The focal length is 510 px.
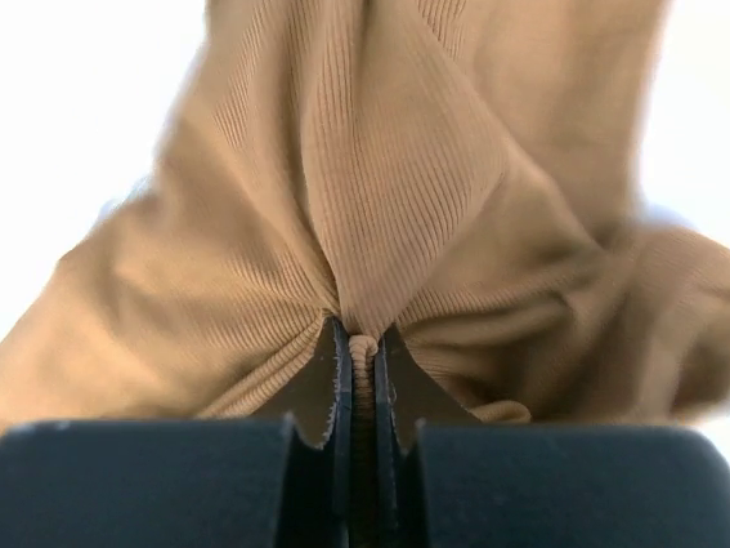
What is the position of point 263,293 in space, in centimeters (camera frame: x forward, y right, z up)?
(14.7, -3.0, -0.6)

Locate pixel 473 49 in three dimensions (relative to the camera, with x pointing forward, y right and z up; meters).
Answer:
(0.147, 0.032, 0.066)

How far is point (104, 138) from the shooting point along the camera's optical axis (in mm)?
161

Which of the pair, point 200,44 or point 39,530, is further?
point 200,44

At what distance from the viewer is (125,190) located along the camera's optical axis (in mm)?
168

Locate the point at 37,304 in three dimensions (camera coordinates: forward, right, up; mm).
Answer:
(164, -107, -10)

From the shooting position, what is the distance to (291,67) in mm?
139

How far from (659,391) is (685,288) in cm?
3.7

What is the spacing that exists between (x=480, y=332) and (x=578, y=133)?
7.5 centimetres

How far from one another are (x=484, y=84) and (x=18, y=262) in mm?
168

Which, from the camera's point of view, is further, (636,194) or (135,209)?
(636,194)

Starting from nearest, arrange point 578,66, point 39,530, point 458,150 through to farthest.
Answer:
point 39,530, point 458,150, point 578,66

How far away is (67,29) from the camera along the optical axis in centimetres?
14.9

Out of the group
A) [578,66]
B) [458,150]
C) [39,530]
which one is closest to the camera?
[39,530]

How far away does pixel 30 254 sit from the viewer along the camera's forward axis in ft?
0.572

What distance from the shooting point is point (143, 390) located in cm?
16.1

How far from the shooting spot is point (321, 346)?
0.118 metres

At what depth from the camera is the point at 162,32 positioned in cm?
15.0

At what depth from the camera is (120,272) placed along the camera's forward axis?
154 mm

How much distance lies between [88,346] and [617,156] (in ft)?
0.611

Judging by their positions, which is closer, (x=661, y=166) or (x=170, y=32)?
(x=170, y=32)

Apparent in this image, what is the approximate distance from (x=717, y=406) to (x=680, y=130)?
10.0 centimetres

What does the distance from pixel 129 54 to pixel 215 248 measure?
0.066m
